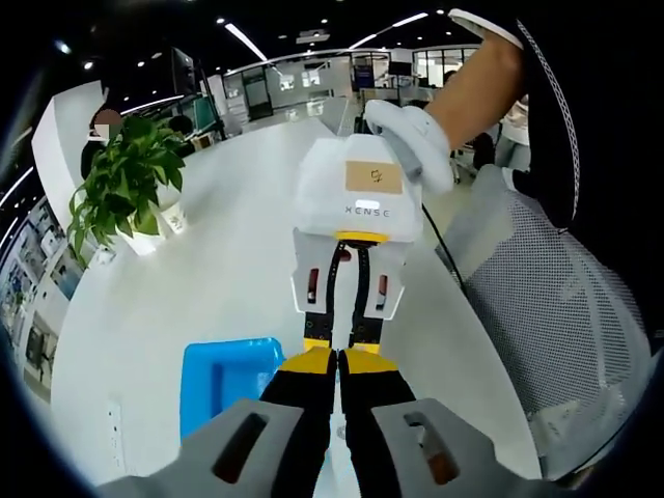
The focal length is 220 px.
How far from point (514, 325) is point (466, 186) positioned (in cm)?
205.8

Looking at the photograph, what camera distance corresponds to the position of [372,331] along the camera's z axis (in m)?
0.159

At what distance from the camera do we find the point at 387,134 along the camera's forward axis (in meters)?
0.097

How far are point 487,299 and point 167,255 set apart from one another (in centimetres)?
63.4

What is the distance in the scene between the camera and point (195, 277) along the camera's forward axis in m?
0.342

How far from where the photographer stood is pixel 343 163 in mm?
93

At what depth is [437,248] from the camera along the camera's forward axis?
1.087 ft

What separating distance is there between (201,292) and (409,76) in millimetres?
5303

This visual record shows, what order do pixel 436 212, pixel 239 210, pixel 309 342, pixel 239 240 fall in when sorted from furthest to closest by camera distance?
pixel 436 212 → pixel 239 210 → pixel 239 240 → pixel 309 342

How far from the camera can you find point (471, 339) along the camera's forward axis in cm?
21.3

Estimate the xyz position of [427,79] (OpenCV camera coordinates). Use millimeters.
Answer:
(2145, -3971, 3607)

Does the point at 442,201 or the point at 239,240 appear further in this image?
the point at 442,201

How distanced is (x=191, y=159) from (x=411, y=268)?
1467 mm

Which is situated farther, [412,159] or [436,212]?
[436,212]

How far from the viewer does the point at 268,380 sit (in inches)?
8.25

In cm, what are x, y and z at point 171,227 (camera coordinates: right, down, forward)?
(-42.1, -5.6, 44.4)

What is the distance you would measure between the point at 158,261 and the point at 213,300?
247mm

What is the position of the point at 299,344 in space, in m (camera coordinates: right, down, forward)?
(-0.044, 0.114, 0.242)

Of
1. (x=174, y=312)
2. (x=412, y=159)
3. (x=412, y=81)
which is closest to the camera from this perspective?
(x=412, y=159)

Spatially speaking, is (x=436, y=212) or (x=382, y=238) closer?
(x=382, y=238)

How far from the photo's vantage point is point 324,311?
0.525 feet

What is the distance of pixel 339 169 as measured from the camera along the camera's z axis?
9.3 centimetres

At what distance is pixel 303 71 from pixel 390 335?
5.844 meters
